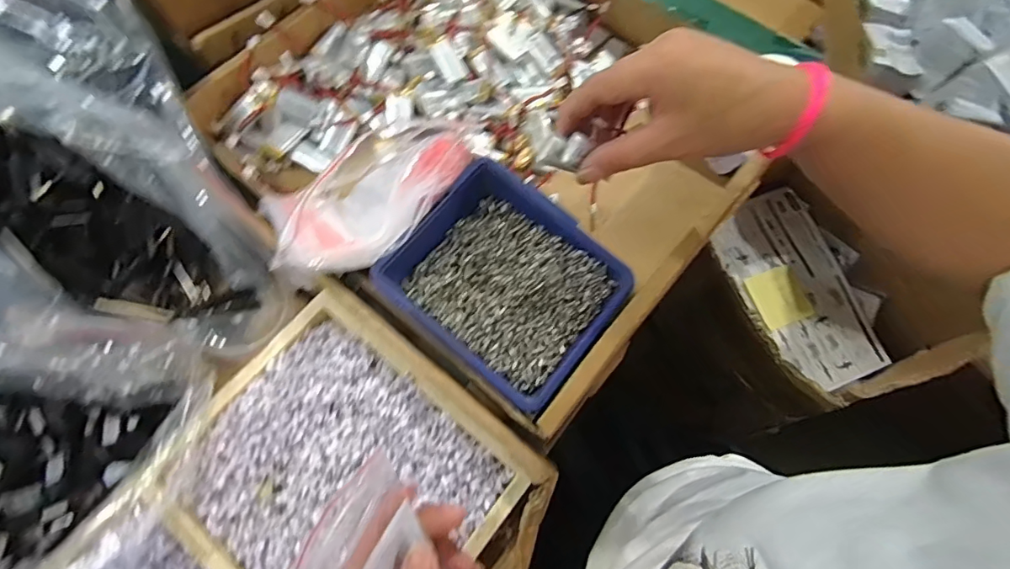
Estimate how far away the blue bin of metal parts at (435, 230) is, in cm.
34.3
